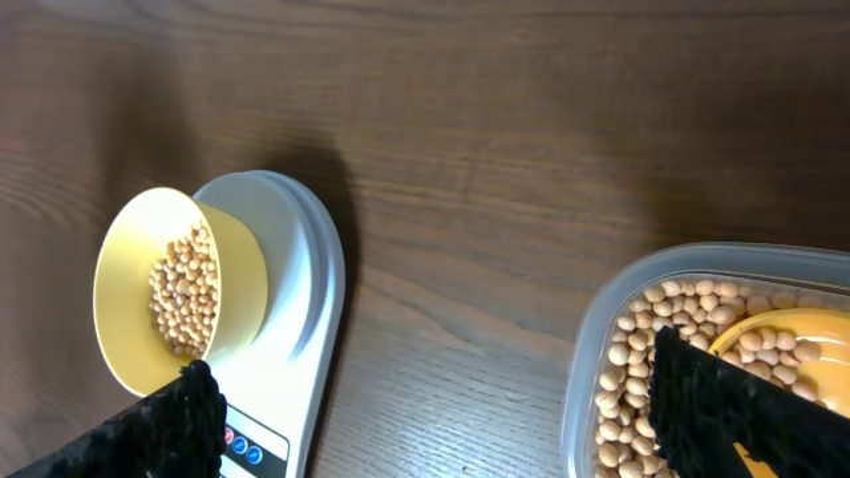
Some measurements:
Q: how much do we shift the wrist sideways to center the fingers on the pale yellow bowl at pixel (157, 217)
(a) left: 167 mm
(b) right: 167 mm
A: (a) left: 167 mm
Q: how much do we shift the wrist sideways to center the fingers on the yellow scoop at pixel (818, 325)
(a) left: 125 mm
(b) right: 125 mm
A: (b) right: 125 mm
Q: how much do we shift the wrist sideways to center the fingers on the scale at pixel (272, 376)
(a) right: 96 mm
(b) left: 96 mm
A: (b) left: 96 mm
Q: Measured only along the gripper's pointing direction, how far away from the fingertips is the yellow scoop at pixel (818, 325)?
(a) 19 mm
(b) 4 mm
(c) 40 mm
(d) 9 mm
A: (c) 40 mm
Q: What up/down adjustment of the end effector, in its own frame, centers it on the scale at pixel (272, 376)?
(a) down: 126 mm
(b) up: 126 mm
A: (a) down: 126 mm
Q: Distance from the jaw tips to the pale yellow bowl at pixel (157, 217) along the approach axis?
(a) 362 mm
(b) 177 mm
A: (b) 177 mm
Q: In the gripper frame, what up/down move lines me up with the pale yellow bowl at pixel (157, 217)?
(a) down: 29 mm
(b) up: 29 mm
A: (a) down: 29 mm
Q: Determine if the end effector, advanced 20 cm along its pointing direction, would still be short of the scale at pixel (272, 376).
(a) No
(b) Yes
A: (a) No
